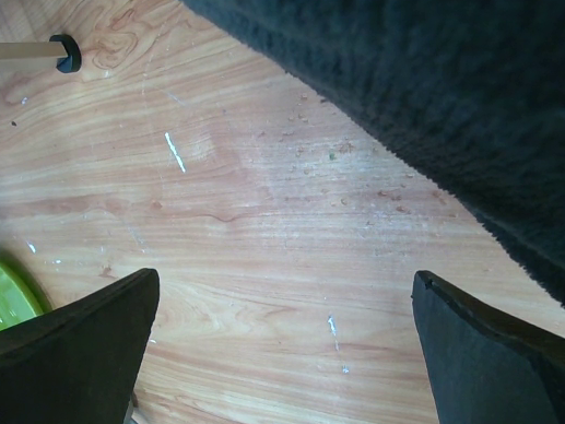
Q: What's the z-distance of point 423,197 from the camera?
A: about 19.2 cm
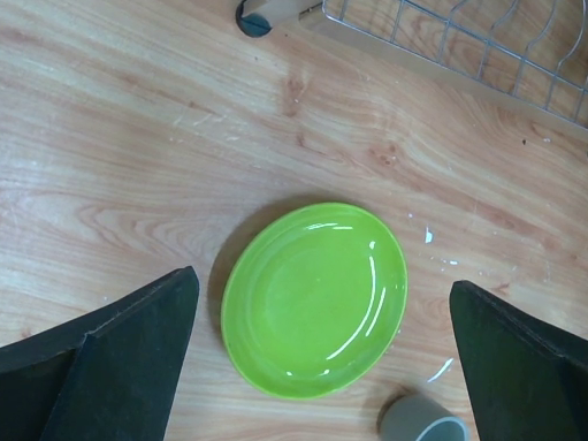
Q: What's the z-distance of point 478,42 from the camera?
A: about 36.0 cm
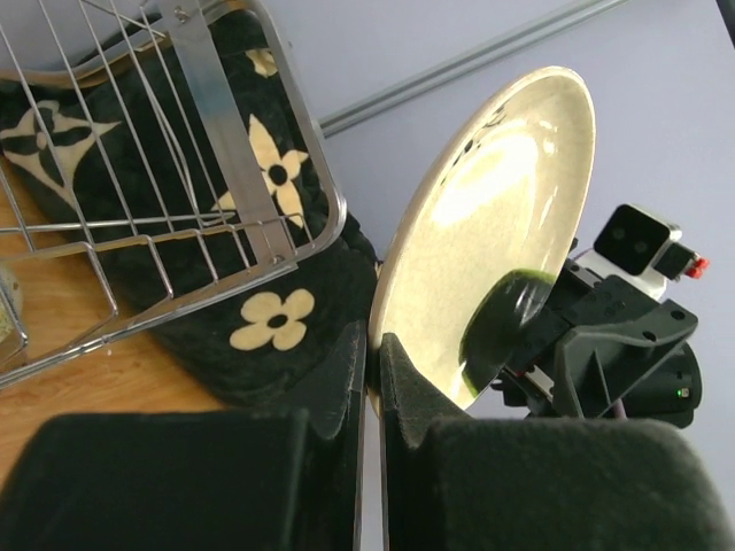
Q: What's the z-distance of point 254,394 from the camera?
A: about 65.5 cm
